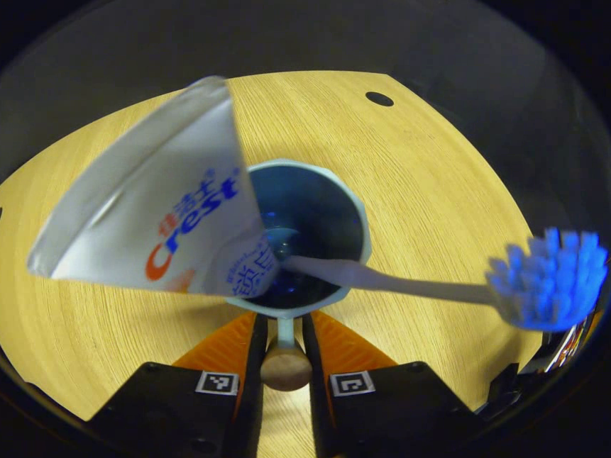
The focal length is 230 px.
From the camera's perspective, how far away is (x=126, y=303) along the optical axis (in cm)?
15.7

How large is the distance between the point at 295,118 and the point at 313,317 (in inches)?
10.65

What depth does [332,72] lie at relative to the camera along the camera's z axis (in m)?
0.350

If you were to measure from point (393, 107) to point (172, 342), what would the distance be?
0.478 meters

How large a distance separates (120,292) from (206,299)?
9.5cm

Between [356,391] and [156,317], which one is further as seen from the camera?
[156,317]

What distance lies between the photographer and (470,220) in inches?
9.63

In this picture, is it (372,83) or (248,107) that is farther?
(372,83)

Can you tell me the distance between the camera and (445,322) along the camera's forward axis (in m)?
0.194

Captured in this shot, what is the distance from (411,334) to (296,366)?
16.6 centimetres

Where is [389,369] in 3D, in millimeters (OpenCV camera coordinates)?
(34, 61, 68)

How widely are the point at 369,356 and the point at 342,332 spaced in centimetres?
2.4

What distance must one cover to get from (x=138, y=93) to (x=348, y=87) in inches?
14.61

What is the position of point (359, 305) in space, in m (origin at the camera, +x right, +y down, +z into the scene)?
(0.050, 0.078, 0.191)

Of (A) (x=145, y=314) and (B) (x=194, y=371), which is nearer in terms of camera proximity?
(B) (x=194, y=371)

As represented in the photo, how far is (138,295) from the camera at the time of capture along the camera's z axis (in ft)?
0.533

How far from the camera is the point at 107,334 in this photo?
0.454ft

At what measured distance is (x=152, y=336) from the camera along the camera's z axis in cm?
15.1

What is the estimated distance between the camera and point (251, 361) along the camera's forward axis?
2.99 inches

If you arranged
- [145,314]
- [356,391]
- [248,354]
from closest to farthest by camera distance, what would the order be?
[356,391]
[248,354]
[145,314]

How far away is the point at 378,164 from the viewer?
0.840 ft

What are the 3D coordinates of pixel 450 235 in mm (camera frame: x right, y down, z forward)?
(174, 10, 231)

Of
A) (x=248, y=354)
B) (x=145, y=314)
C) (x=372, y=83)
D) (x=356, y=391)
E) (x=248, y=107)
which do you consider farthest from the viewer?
(x=372, y=83)
